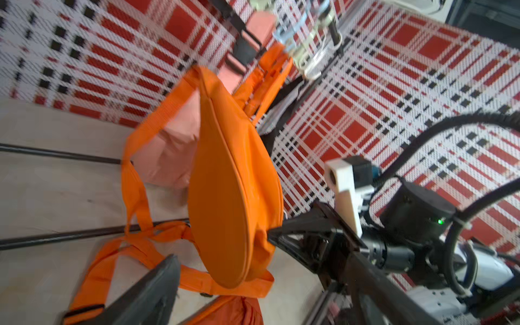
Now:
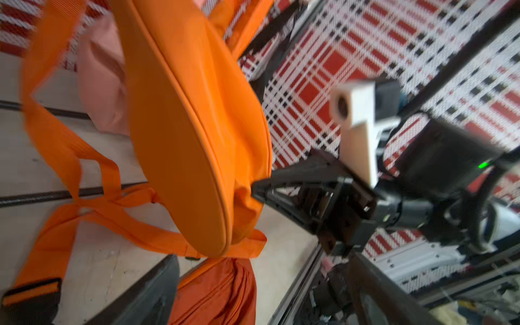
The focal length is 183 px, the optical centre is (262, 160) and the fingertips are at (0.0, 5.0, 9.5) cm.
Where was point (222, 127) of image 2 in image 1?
[252, 189]
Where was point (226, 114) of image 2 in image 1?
[255, 180]
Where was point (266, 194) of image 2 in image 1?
[278, 239]
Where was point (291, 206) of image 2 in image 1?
[297, 248]
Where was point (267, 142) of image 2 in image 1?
[280, 200]
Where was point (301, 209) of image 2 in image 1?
[305, 252]
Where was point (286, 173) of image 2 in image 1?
[293, 223]
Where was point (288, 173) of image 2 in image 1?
[295, 223]
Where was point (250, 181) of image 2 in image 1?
[266, 228]
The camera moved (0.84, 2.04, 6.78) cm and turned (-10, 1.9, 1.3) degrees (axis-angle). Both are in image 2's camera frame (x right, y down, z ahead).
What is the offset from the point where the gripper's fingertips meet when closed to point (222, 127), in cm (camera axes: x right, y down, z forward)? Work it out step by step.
Match in image 1: (252, 189)
Lens distortion: small, but non-square pixels can throw off triangulation
Depth: about 12.5 cm
Right of the camera: about -2.8 cm
Down from the camera: about -2.1 cm
From the fingertips = (right, down, depth) - fingertips = (-2.8, -2.1, 12.5) - (0.0, 5.0, 9.5) = (-2.8, -7.1, 3.0) cm
Between the fingers? no
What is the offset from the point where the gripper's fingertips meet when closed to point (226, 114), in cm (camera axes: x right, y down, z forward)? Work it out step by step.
Match in image 1: (255, 180)
Lens distortion: small, but non-square pixels can throw off triangulation
Depth: about 13.2 cm
Right of the camera: about -2.6 cm
Down from the camera: about -3.1 cm
From the fingertips = (right, down, depth) - fingertips = (-2.6, -3.1, 13.2) - (0.0, 5.0, 9.5) = (-2.6, -8.1, 3.7) cm
Between the fingers? no
